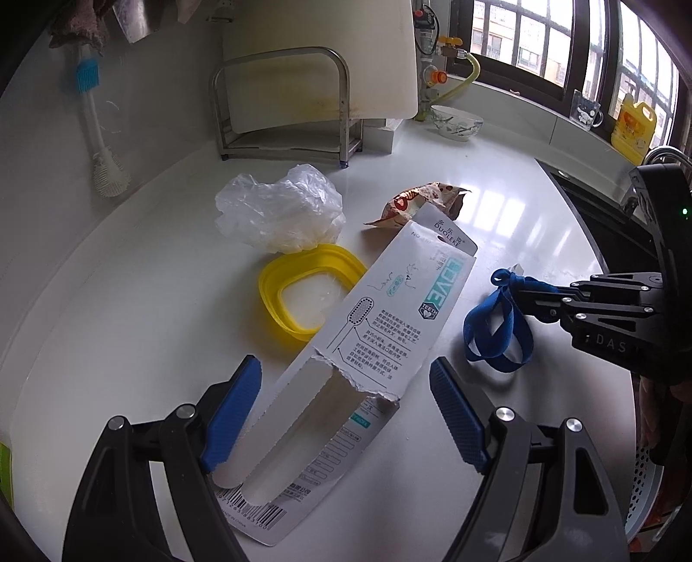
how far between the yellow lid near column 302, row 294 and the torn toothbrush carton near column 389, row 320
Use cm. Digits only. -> 8
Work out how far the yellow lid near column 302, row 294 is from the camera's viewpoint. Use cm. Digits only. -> 19
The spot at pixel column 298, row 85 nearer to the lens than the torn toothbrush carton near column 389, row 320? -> No.
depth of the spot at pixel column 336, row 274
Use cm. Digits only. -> 20
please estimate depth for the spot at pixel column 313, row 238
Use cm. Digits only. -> 17
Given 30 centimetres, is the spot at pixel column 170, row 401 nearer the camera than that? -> Yes.
